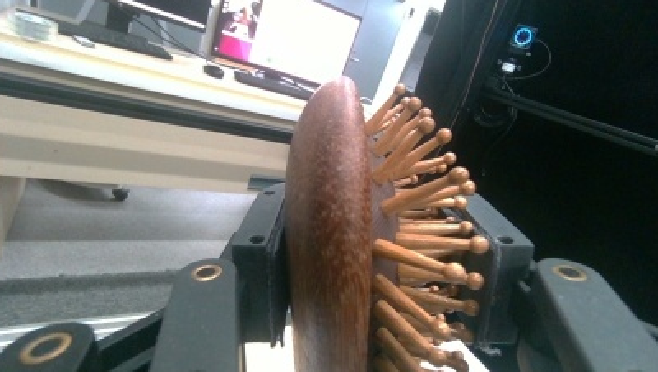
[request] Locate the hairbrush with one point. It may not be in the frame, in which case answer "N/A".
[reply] (334, 239)
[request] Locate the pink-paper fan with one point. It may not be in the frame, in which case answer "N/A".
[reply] N/A
